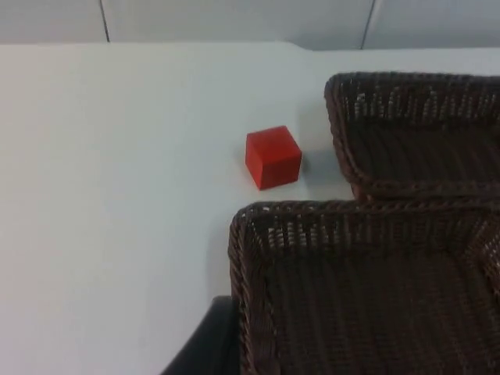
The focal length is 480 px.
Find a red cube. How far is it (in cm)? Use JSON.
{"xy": [273, 156], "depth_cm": 53.0}
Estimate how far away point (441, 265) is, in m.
0.498
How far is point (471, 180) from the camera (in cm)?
57.1
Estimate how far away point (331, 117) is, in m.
0.544
